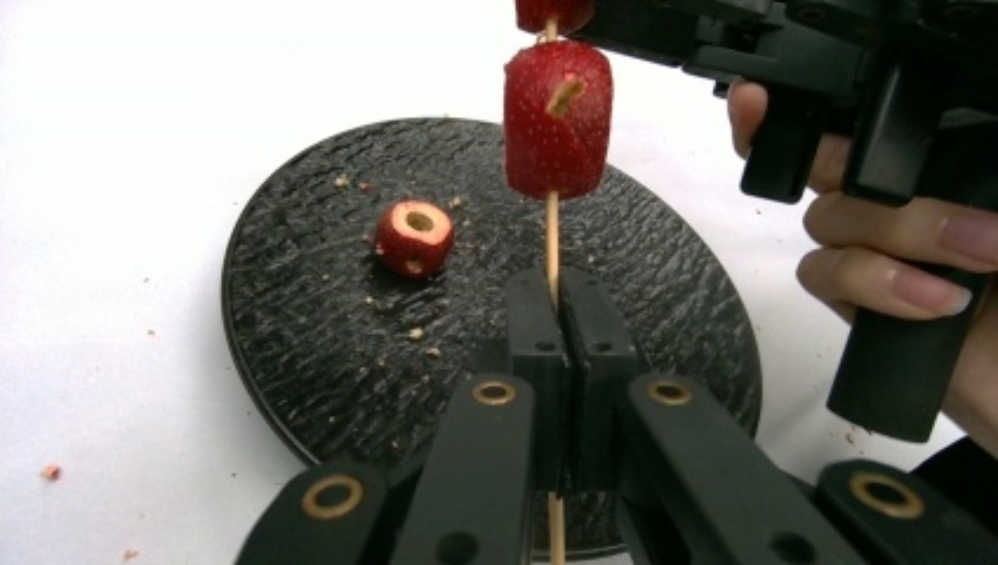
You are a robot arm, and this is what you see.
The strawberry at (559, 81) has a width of 1.8cm.
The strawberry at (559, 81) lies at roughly 8.3cm from the camera.
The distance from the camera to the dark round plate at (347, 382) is 16.0cm.
